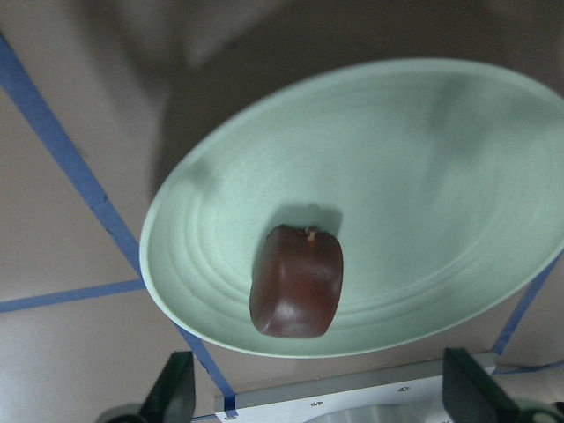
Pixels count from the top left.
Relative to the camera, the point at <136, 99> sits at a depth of 144 mm.
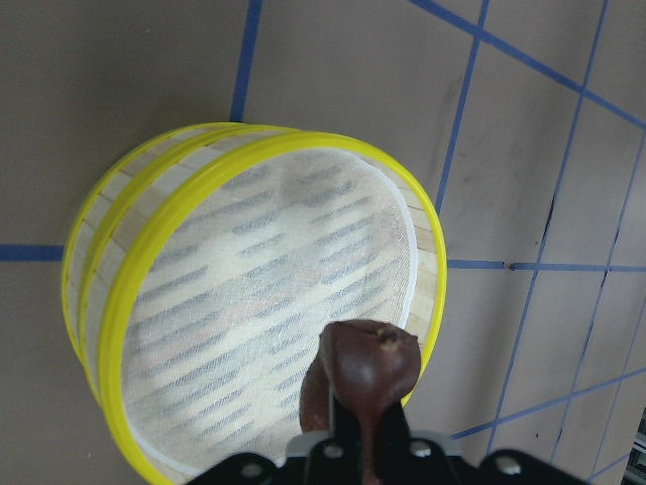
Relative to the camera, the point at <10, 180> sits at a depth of 263 mm.
